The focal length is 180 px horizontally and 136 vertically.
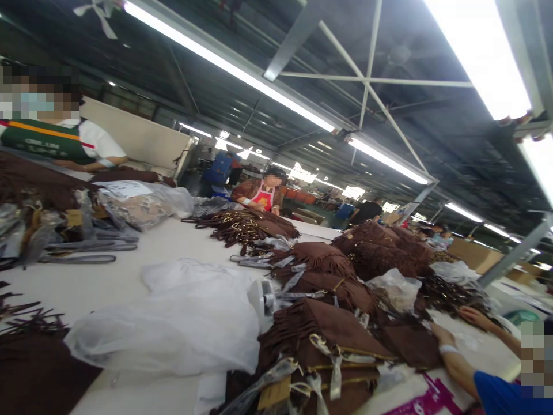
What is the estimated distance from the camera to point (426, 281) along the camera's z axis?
121.8 cm

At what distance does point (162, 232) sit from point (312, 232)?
125.9cm

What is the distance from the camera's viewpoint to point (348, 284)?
30.25 inches

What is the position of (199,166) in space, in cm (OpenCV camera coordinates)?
(-330.8, -239.3, 845.5)

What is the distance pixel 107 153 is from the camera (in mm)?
1453

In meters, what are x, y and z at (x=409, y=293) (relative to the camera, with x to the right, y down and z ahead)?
(0.671, 0.575, 0.826)

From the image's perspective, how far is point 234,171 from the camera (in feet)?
24.066

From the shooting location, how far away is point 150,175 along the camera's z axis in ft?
4.243

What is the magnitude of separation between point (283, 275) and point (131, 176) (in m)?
1.255

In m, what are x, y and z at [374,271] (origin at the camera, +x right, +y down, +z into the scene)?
(0.633, 0.553, 1.087)

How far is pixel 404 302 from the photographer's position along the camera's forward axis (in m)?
0.837

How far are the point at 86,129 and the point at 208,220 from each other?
1.089 m

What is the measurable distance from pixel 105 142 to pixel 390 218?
2815 millimetres

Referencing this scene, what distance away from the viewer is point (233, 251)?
936 mm

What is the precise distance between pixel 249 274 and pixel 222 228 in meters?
0.543

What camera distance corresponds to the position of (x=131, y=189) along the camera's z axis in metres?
0.924

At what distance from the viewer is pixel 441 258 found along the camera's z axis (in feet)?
5.369

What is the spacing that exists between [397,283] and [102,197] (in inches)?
57.04
